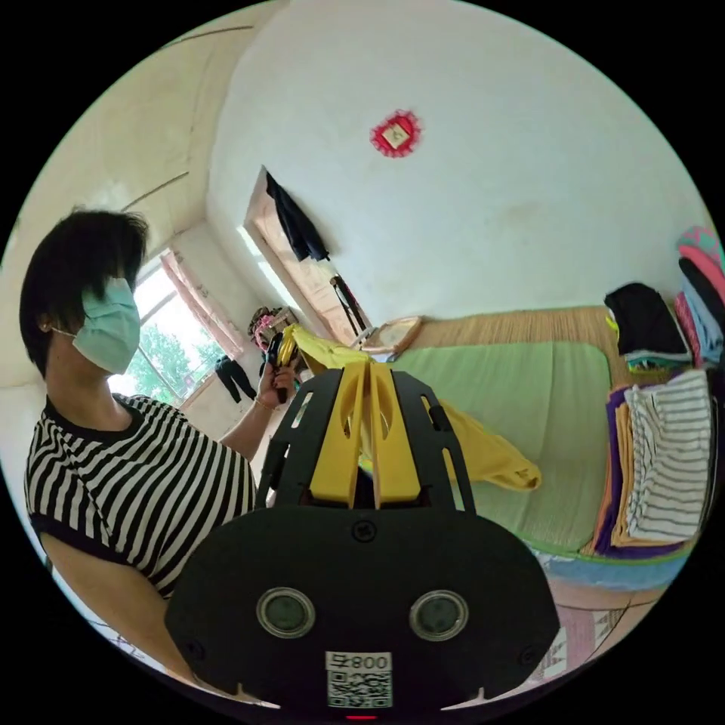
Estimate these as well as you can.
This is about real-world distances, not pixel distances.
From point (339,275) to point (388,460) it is 1.757 m.
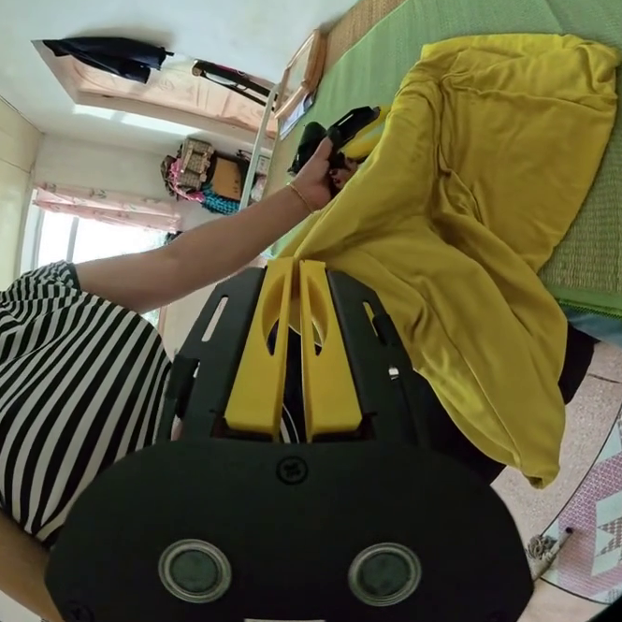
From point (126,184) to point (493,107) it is 3.550 m.
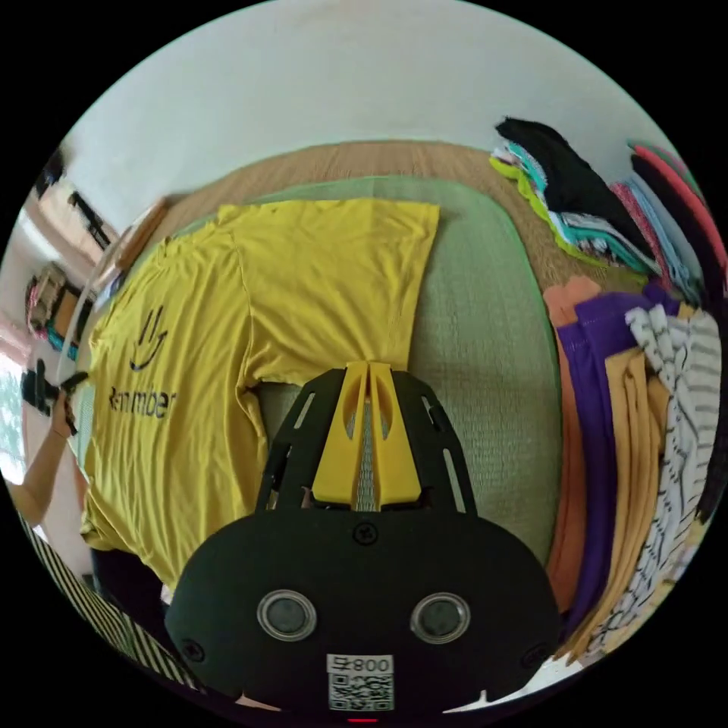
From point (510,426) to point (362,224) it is 0.300 m.
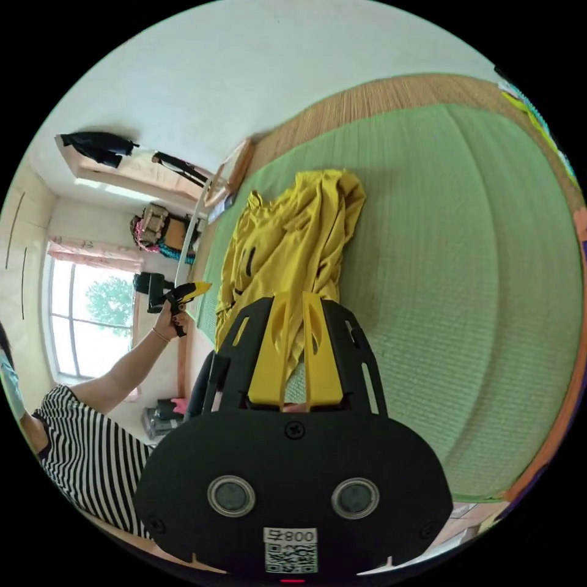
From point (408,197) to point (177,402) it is 3.667 m.
